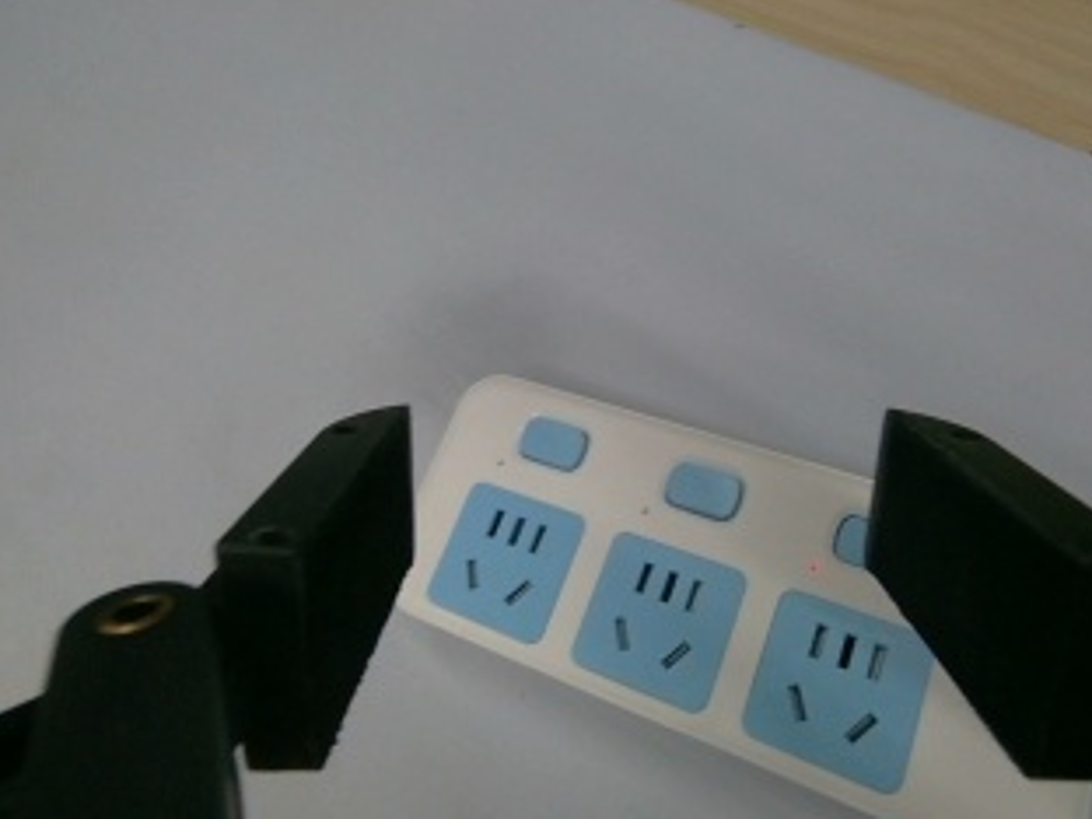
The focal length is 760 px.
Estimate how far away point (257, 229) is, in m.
0.304
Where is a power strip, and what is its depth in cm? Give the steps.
Location: (642, 547)
Edge pixels: (714, 743), (832, 470)
Size in pixels = sqrt((832 - 714)**2 + (743 - 470)**2) = 297 px
Physical size ~ 6.8 cm
Depth = focal length * physical size / size in pixels = 760 * 6.8 / 297 = 17.4 cm
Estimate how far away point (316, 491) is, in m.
0.078
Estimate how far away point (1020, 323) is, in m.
0.212
